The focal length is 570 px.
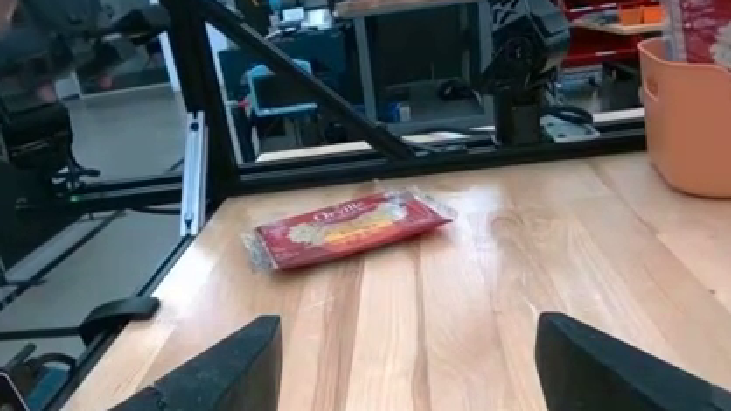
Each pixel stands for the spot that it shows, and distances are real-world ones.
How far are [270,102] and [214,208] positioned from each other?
78.16 inches

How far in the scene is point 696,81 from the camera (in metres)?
0.456

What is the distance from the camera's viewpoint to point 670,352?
0.314m

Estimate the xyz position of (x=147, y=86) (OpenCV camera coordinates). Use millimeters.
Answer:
(-1902, -1032, 4939)

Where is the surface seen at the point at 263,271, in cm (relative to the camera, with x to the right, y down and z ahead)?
(-8.7, 5.7, 47.7)

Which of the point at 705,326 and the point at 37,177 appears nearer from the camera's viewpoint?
the point at 705,326

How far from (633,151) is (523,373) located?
1.324ft

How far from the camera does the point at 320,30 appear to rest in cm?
249.4

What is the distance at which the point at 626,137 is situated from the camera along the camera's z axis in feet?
2.029

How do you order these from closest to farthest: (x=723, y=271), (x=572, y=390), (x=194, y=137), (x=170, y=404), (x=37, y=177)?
(x=170, y=404), (x=572, y=390), (x=723, y=271), (x=194, y=137), (x=37, y=177)

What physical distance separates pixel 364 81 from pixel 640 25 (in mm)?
1325

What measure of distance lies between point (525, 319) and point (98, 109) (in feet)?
15.883

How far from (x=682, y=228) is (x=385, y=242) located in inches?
9.29

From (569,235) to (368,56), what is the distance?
2.278 metres

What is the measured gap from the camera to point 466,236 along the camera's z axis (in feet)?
1.608

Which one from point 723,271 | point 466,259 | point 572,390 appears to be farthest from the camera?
point 466,259

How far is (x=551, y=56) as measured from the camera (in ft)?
1.984

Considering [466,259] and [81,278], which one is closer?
[466,259]

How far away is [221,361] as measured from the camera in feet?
0.265

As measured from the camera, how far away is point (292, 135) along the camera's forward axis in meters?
2.750

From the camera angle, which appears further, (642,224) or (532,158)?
(532,158)

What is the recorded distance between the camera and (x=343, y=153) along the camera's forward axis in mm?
709

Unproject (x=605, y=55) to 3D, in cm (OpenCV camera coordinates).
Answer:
(125.4, -78.3, 302.8)
